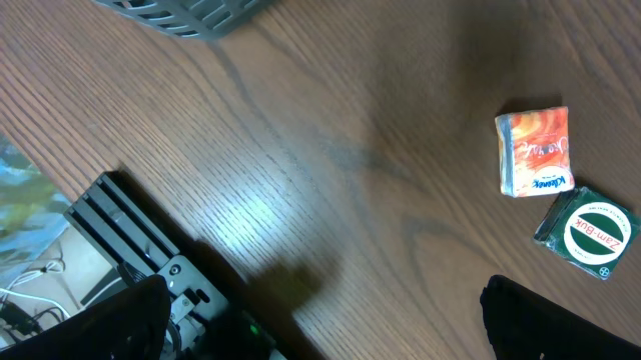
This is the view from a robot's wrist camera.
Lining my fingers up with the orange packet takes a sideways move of 177 millimeters right.
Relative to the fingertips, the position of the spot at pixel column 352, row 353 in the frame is lower.
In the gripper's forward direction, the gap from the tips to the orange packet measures 192 millimeters.
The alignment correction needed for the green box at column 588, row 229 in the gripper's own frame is 233 millimeters right and 90 millimeters down.
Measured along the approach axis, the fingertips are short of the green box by 165 millimeters.
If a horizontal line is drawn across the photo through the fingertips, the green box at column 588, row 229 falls above it.
